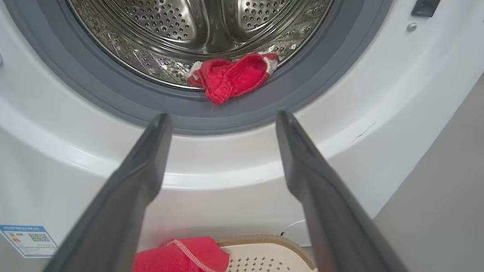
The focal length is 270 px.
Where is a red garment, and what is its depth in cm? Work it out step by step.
Pixel: (231, 77)
Opposite edges: (192, 86), (270, 74)
Size in the image = sqrt((270 - 192)**2 + (86 - 74)**2) = 79 px
True size ~ 10.5 cm
Depth = focal length * true size / size in the image = 270 * 10.5 / 79 = 35.9 cm
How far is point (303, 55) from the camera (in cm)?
31.4
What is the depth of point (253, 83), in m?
0.334
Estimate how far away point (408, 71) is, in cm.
28.4
